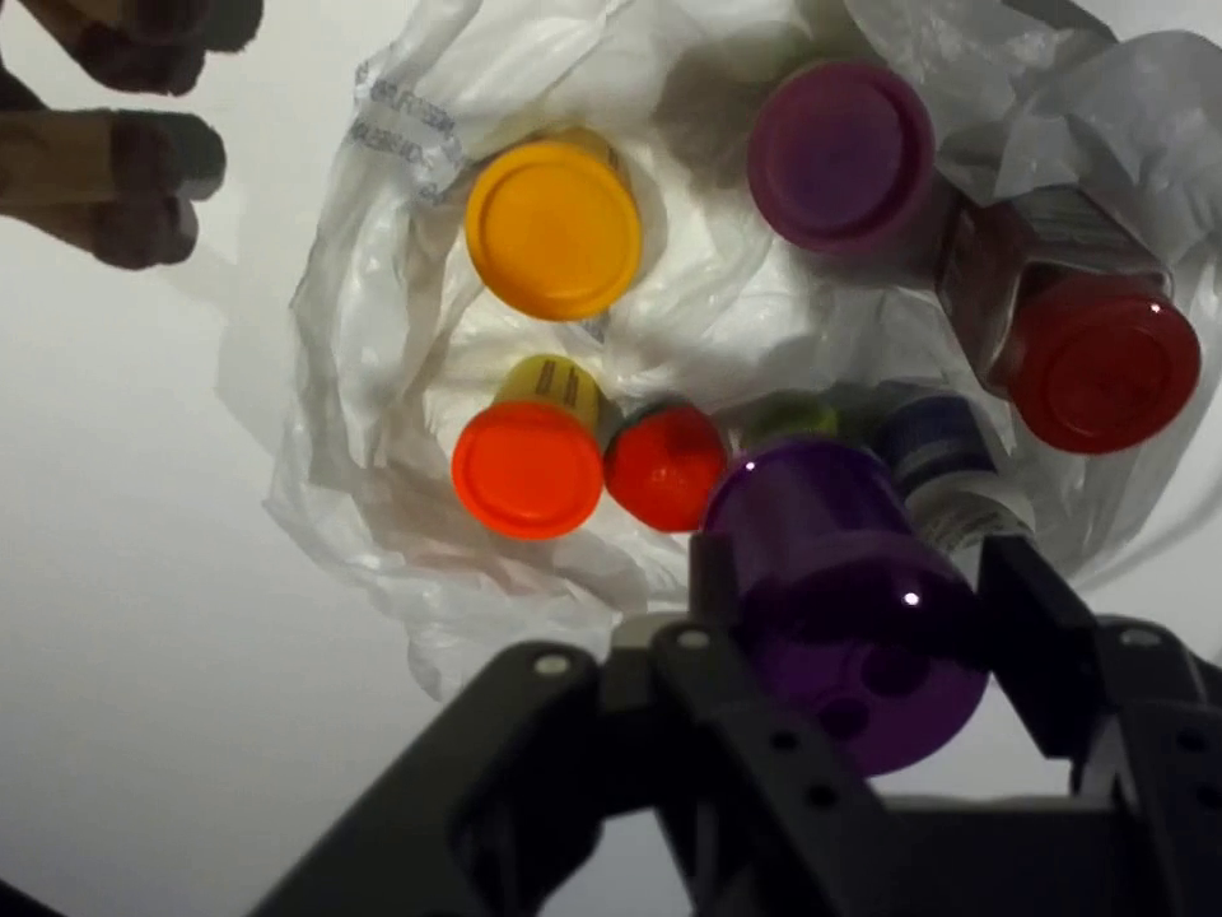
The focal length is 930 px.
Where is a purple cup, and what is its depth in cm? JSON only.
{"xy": [836, 568], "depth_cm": 14.6}
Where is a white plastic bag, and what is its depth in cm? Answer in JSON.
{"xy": [730, 329], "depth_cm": 33.3}
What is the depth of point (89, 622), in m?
0.441
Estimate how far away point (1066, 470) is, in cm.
34.1
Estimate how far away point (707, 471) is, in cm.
33.1
